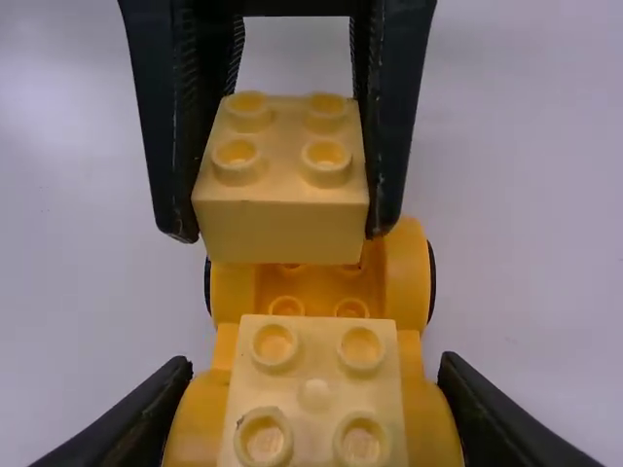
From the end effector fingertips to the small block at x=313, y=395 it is 28 mm.
